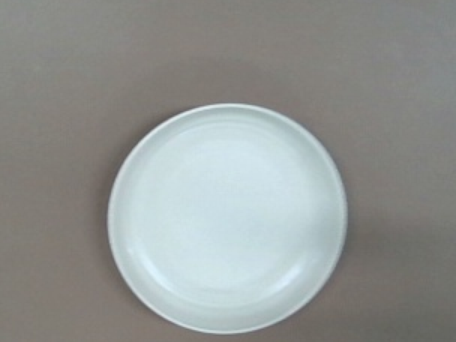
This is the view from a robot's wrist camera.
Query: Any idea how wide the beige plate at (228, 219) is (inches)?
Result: 7.9 in.
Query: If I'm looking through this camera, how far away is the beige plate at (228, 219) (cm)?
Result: 50.7 cm.
